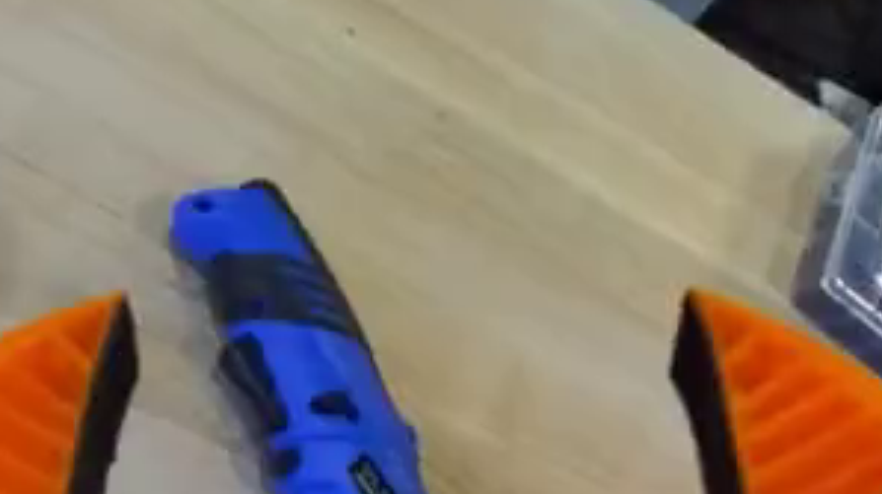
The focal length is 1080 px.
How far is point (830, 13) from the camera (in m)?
2.082
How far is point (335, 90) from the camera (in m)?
0.463
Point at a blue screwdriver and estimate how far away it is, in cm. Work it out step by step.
Pixel: (332, 451)
Endpoints: (271, 488), (414, 433)
Span in the image = √((414 - 271)² + (488 - 433)²) = 153 px
Physical span ≈ 5.3 cm
Depth = focal length × physical span / span in the image = 1080 × 5.3 / 153 = 37.4 cm
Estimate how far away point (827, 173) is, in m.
0.584
